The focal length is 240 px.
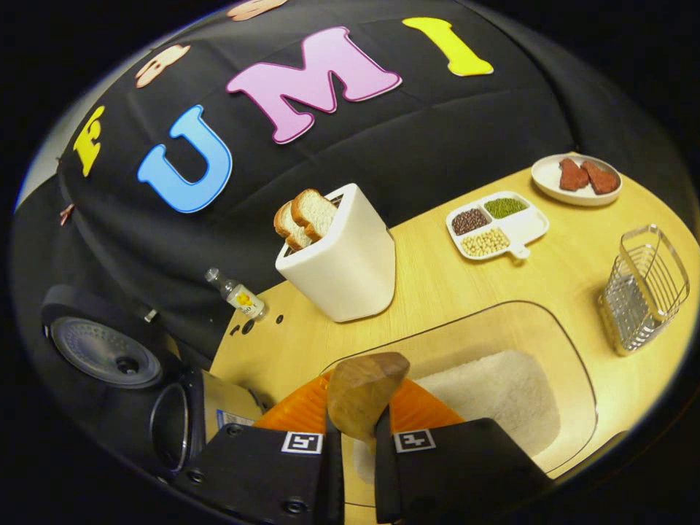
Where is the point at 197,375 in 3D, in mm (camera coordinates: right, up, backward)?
(-210, -174, -233)

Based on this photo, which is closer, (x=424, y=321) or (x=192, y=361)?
(x=424, y=321)

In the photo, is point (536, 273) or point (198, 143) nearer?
point (536, 273)

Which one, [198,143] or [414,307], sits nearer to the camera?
[414,307]

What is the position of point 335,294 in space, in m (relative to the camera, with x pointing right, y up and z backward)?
(-0.023, -0.058, -0.365)

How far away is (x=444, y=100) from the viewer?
43.4 cm

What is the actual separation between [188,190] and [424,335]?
0.736m

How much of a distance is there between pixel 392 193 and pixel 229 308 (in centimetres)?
74.2

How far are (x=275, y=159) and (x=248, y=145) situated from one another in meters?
0.092

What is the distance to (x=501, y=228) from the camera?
1.104 ft

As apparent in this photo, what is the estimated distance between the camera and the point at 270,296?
0.661m

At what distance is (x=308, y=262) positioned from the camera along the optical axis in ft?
1.083

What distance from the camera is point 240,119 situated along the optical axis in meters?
0.455

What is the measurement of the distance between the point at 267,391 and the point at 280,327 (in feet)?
0.594

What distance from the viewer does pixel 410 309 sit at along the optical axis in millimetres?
351

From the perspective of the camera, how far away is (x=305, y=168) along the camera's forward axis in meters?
0.551

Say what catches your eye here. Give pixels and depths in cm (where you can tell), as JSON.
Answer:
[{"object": "wire basket", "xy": [645, 289]}, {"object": "plate", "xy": [547, 173]}, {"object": "rice cooker", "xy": [179, 424]}, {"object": "table", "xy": [426, 291], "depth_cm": 36.0}, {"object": "small bottle", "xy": [238, 295], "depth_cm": 55.7}, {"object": "wooden spoon", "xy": [365, 394], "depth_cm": 8.5}]

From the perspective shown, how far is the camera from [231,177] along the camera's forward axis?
54.6 centimetres
